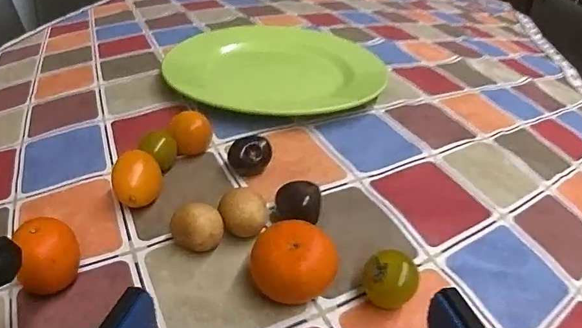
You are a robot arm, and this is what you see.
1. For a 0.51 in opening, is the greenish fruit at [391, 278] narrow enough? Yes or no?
no
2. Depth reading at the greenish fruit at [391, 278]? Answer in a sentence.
Its depth is about 7.0 in.
